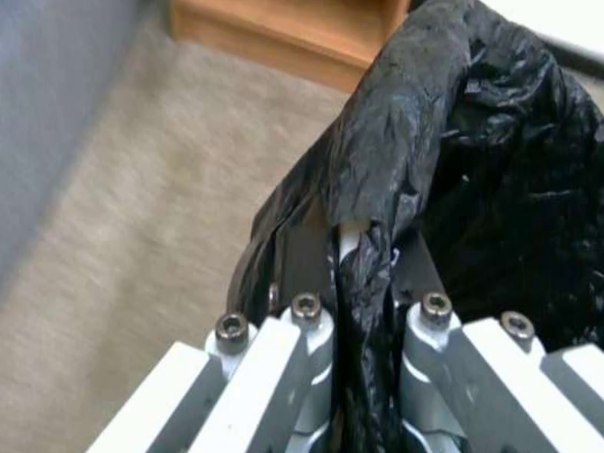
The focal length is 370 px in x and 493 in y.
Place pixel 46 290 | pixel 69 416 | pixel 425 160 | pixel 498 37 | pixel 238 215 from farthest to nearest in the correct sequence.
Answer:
pixel 238 215, pixel 46 290, pixel 69 416, pixel 498 37, pixel 425 160

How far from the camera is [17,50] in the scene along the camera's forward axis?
1.313ft

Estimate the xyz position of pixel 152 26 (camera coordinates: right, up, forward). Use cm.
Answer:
(-26.1, 26.3, 65.7)

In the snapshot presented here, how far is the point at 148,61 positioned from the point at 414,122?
60.3 centimetres

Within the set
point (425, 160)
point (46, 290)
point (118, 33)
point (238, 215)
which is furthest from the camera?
point (118, 33)

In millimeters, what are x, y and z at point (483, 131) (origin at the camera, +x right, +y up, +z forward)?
(88, 34, 177)

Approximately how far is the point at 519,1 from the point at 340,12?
46.4 centimetres

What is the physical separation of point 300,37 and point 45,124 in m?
0.393

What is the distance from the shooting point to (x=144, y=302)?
17.33 inches

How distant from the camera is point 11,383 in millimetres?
371

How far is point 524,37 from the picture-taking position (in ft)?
0.541

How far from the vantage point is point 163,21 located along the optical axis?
671mm

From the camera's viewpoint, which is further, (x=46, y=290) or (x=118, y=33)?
(x=118, y=33)

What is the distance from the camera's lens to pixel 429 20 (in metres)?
0.147

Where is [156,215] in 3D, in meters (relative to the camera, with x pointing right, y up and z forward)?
(-0.190, 0.011, 0.496)

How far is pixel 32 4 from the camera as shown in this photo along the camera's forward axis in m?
0.409

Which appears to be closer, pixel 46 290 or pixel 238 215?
pixel 46 290

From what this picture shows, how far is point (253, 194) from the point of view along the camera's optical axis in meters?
0.555

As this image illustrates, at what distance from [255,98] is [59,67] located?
284mm

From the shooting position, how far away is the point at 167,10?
687 millimetres

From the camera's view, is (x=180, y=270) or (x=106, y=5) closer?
(x=180, y=270)

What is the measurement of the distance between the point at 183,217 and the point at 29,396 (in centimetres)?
21.9

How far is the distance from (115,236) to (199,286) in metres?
0.114
